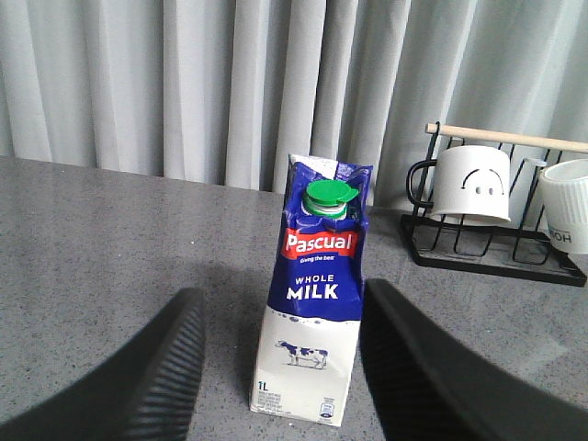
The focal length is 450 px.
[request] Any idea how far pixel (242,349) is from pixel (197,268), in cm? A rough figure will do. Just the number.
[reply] 14
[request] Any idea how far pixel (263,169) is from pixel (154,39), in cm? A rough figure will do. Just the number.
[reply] 27
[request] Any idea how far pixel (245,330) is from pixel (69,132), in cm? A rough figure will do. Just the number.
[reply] 52
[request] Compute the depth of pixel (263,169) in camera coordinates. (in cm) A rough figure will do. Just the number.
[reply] 79
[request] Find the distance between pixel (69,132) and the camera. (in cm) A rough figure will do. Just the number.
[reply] 77
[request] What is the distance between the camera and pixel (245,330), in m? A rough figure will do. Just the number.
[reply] 0.45
